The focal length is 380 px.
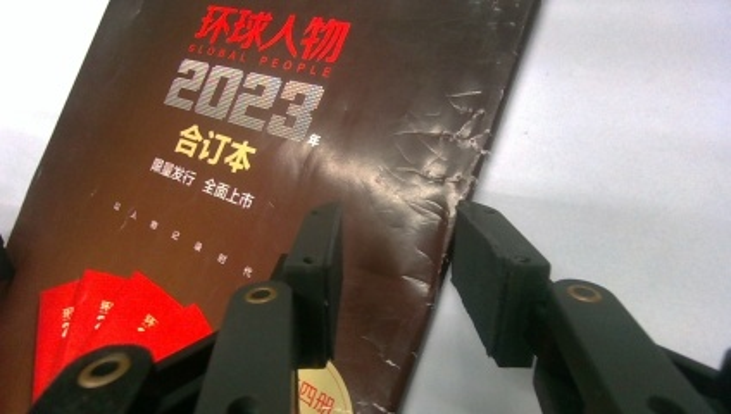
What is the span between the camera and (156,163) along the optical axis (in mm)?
159

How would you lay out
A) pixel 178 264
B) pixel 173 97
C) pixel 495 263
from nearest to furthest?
1. pixel 495 263
2. pixel 178 264
3. pixel 173 97

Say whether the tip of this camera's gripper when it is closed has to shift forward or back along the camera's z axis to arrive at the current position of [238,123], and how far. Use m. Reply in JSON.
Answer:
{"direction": "forward", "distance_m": 0.035}

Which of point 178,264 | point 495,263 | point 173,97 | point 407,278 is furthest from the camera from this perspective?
point 173,97

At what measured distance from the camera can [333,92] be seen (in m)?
0.134

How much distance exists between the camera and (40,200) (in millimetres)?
183

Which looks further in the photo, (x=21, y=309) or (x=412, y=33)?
(x=21, y=309)

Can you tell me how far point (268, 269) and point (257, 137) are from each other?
51 mm

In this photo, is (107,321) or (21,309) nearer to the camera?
(107,321)

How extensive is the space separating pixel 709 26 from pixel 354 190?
0.106m

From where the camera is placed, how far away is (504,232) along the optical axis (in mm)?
78

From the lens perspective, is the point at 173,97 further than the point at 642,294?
Yes

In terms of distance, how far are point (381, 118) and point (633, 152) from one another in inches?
2.83

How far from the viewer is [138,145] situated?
6.53 inches

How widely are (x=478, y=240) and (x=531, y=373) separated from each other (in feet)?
0.139

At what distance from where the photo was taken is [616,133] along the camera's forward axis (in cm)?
10.0

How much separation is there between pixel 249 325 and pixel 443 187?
7.2 cm

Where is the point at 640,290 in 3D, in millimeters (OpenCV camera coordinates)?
(67, 20, 90)

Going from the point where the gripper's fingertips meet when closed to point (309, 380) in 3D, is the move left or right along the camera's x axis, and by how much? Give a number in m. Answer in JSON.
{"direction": "left", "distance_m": 0.026}

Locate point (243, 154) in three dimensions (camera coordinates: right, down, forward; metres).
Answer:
(-0.046, -0.020, 0.143)

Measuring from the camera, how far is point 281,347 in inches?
2.21

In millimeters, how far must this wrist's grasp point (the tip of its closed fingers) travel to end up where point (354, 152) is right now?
31

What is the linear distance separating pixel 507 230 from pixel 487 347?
0.024 meters

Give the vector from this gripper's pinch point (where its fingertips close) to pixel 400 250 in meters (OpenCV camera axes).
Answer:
(0.002, 0.006, 0.000)

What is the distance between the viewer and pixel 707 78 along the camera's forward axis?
0.315ft

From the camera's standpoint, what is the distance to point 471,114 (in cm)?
11.4

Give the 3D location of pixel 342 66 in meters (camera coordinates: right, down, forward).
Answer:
(-0.008, -0.051, 0.135)
